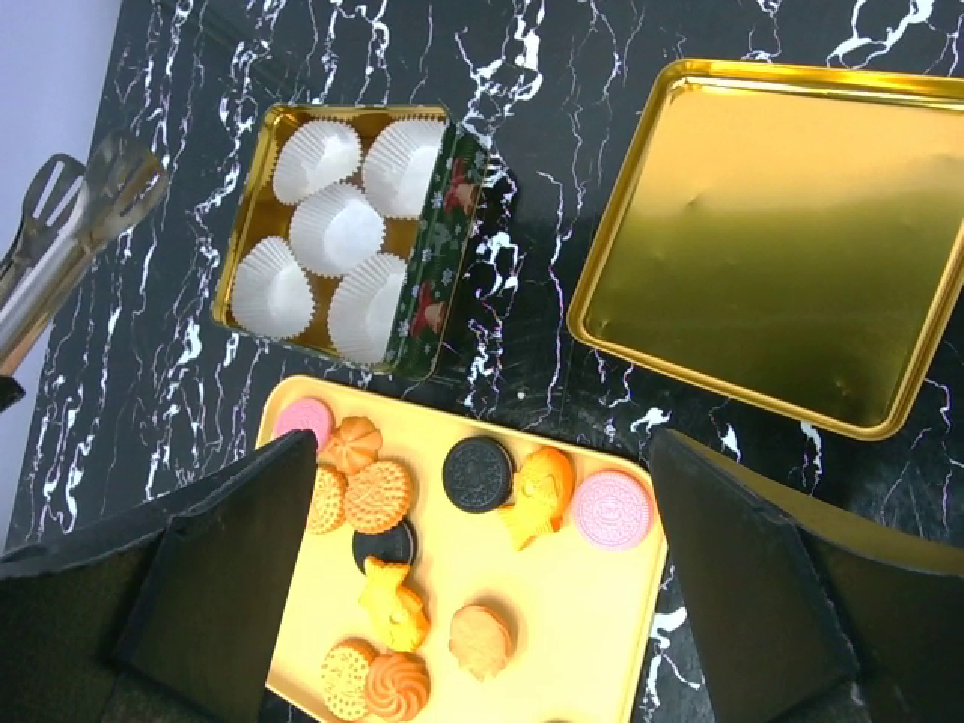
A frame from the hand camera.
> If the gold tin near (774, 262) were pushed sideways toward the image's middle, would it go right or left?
left
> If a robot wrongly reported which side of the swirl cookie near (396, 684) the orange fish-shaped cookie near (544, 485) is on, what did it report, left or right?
left
